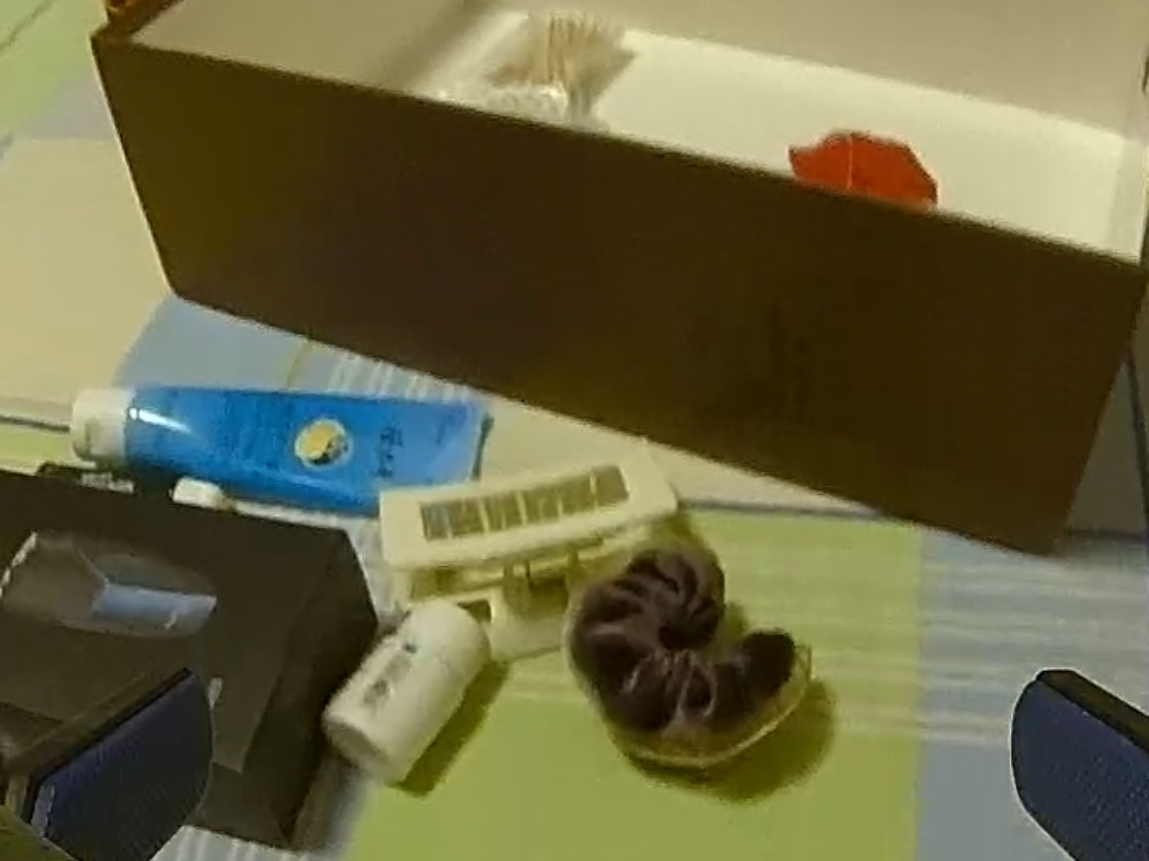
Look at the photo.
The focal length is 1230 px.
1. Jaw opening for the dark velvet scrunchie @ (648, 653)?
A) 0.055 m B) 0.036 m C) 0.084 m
A)
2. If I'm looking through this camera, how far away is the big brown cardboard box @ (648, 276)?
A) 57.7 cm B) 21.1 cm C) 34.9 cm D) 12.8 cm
C)
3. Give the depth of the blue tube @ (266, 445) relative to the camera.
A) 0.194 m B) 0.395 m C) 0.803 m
B)
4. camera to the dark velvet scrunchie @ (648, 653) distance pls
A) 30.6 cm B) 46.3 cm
A)
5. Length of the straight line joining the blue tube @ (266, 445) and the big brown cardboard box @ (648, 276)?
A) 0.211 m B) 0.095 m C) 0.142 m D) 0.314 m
C)
